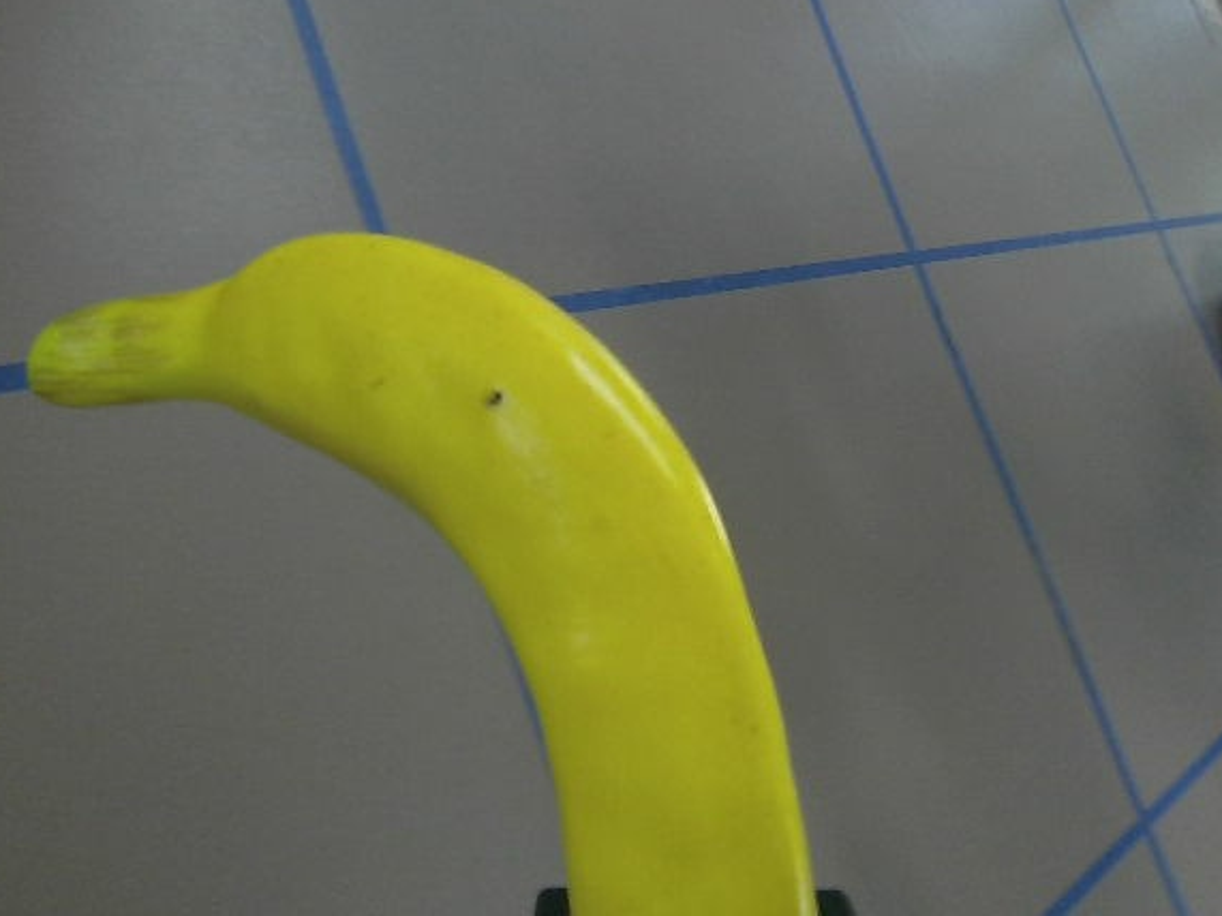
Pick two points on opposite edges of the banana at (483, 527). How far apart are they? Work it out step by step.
True size ~ 11.2 cm
Opposite edges: (227, 279), (803, 837)
Size in pixels = sqrt((803 - 227)**2 + (837 - 279)**2) = 802 px
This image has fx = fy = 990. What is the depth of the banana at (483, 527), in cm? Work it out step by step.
Distance from the camera = focal length * true size / size in pixels = 990 * 11.2 / 802 = 13.8 cm
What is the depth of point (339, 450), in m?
0.14
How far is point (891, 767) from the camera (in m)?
0.53
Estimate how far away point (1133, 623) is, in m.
0.71
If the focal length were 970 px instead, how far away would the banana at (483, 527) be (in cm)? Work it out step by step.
Distance from the camera = focal length * true size / size in pixels = 970 * 11.2 / 802 = 13.5 cm
